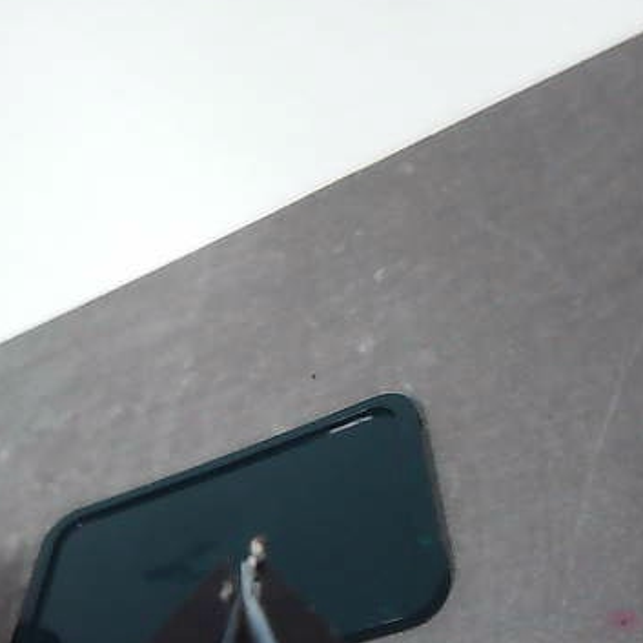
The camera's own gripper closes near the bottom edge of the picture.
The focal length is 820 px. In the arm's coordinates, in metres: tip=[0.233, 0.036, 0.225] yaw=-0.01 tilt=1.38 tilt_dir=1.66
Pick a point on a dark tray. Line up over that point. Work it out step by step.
Dark tray: pixel (337, 516)
Going straight down, the gripper lands: below the picture
Offset right in the picture ≈ -0.042 m
Offset up in the picture ≈ 0.257 m
Picture right, in the arm's axes = (cos(yaw), sin(yaw)) = (cos(-0.01), sin(-0.01)) = (1.000, -0.010)
Picture up, in the arm's axes = (-sin(yaw), cos(yaw)) = (0.010, 1.000)
Move = offset right · picture right + offset up · picture up = -0.042 · (1.000, -0.010) + 0.257 · (0.010, 1.000) = (-0.039, 0.257) m
Target = tip + move = (0.233, 0.036) + (-0.039, 0.257) = (0.194, 0.293) m
Distance to move = √((-0.039)² + 0.257²) = 0.260 m
Lined up to begin with (within 0.02 m)? 0.260 ≥ 0.02, so no
